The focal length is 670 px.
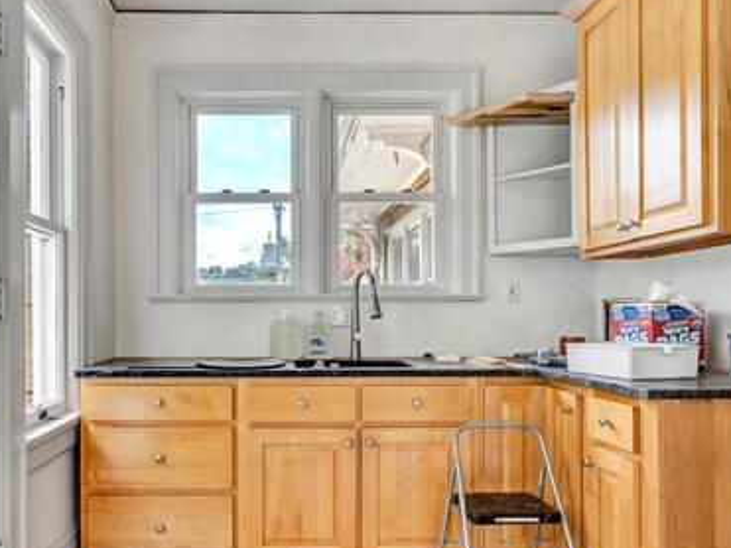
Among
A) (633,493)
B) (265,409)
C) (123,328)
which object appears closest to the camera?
(633,493)

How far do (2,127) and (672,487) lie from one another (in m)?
2.19

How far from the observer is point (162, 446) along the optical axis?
2555 millimetres

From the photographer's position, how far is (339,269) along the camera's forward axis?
3.30m

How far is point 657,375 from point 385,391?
942 millimetres

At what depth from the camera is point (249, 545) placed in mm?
2550

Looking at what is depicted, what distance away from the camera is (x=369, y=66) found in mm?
3311

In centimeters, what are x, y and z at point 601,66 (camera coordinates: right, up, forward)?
(89, 79, 273)

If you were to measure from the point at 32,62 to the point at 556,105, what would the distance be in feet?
7.05

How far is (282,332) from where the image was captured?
10.3 feet

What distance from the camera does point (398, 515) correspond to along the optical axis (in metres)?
2.61

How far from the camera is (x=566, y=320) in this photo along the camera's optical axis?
340 centimetres

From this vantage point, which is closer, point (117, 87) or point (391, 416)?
point (391, 416)

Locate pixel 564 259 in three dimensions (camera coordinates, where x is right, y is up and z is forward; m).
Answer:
(0.95, 0.07, 3.41)

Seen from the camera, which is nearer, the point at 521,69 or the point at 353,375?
the point at 353,375

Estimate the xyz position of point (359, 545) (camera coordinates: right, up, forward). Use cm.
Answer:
(-3, -106, 259)

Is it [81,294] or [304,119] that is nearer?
[81,294]

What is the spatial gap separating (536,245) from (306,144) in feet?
3.84

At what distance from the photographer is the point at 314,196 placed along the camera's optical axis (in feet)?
10.7

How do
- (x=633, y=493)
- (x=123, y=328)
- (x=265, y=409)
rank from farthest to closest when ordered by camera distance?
1. (x=123, y=328)
2. (x=265, y=409)
3. (x=633, y=493)

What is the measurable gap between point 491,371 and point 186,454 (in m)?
1.25

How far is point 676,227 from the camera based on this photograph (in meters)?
2.28

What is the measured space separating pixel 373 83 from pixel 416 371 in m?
1.46
